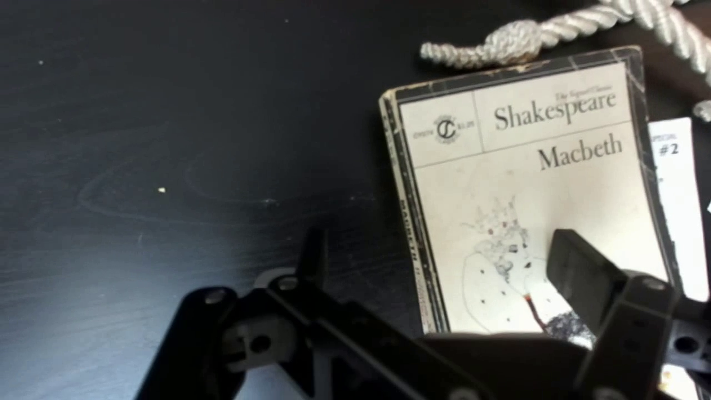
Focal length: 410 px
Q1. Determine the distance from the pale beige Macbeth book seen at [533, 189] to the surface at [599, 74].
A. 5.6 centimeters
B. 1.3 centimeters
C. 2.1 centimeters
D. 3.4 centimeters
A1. A.

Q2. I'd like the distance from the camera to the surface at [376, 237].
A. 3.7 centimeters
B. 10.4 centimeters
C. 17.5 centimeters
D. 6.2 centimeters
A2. C.

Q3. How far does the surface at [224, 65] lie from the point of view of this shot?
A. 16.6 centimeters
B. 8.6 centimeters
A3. A.

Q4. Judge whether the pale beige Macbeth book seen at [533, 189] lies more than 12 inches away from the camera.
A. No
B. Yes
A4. A.

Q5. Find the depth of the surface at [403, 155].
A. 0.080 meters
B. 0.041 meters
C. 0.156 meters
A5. C.

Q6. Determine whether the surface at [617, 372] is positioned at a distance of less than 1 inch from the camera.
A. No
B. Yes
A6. A.

